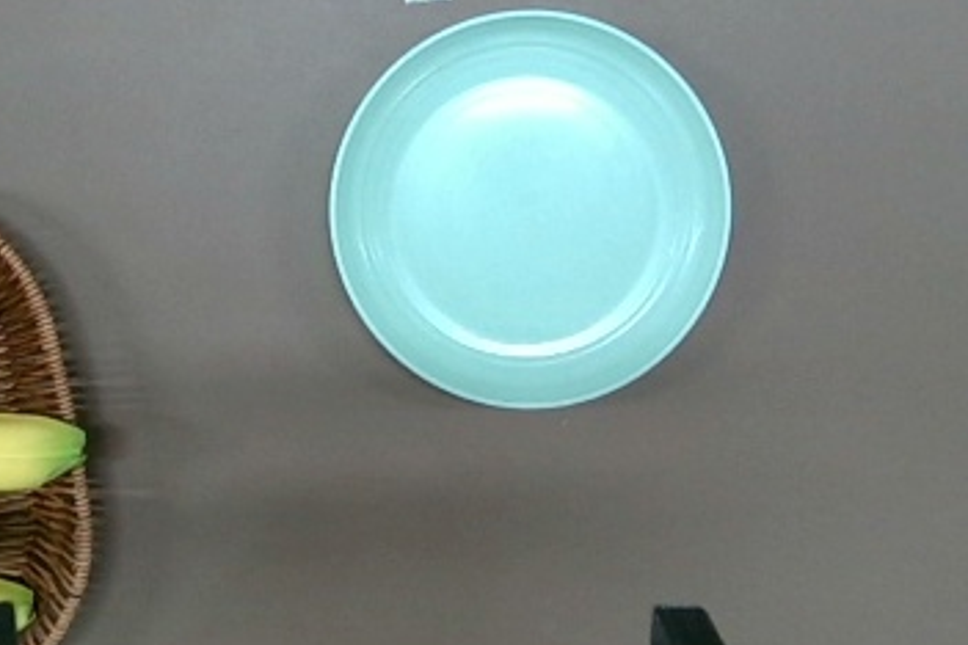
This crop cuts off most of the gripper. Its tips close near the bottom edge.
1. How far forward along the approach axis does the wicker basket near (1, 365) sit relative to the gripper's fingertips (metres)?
Looking down the gripper's axis, the fingertips are behind the wicker basket near (1, 365) by 0.380 m.
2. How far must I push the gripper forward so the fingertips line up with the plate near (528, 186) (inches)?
The along-axis distance from the fingertips to the plate near (528, 186) works out to 15.1 in.
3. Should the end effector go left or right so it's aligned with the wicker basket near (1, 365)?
Horizontally, the wicker basket near (1, 365) is offset from the gripper to the left.
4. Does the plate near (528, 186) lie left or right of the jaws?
Measured against the claw, the plate near (528, 186) lies right.
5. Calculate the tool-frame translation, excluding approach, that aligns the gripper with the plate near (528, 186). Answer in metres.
Aligning the claw with the plate near (528, 186) in the gripper frame takes 0.072 m to the right and 0.048 m up.
